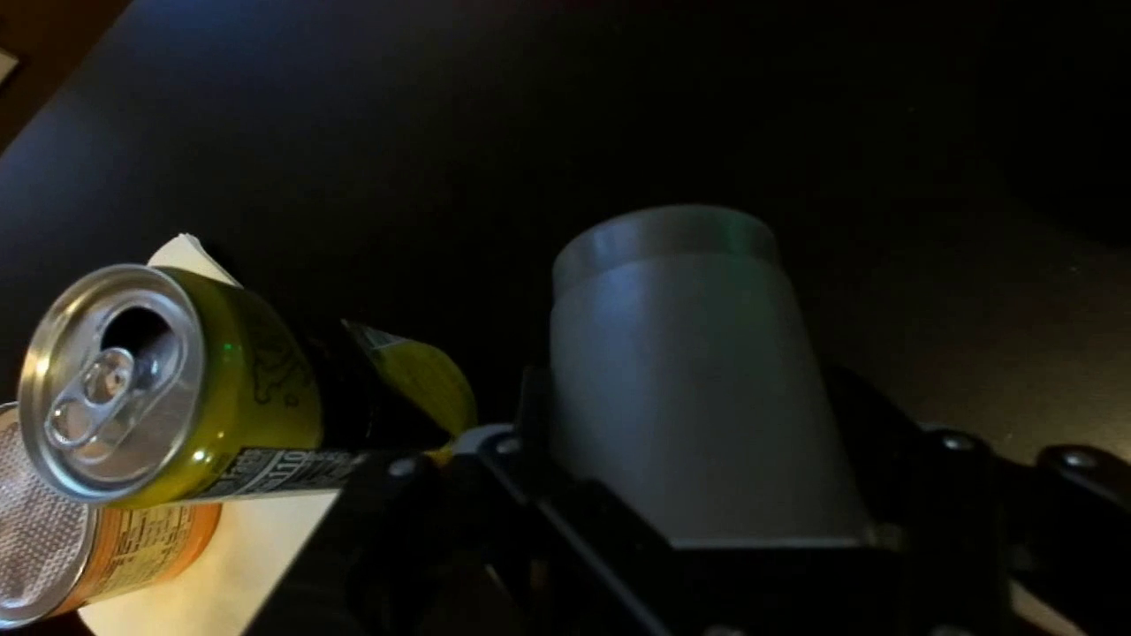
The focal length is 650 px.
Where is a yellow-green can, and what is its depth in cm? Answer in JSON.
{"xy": [201, 398], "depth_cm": 14.3}
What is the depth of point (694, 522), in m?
0.118
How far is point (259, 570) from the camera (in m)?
0.290
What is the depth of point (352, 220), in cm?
31.1
